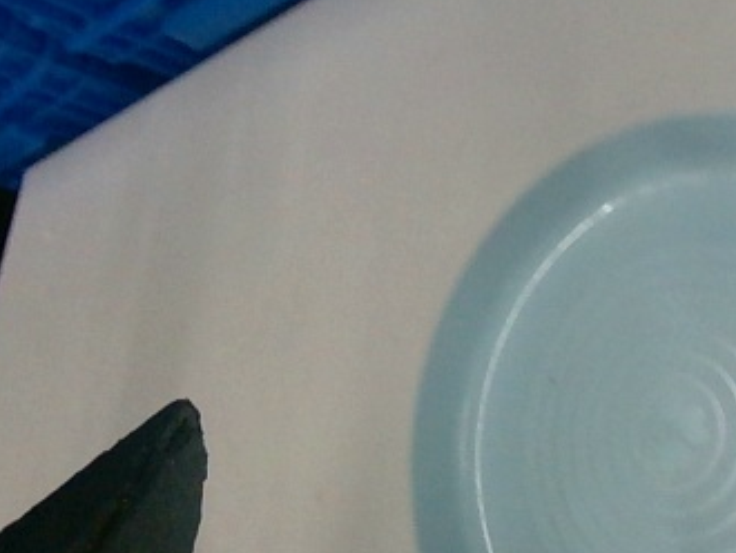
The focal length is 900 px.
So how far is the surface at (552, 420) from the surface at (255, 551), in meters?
0.169 m
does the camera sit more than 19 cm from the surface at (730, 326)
yes
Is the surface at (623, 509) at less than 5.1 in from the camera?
no
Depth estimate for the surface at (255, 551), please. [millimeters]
396 mm
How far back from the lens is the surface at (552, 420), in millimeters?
285 mm
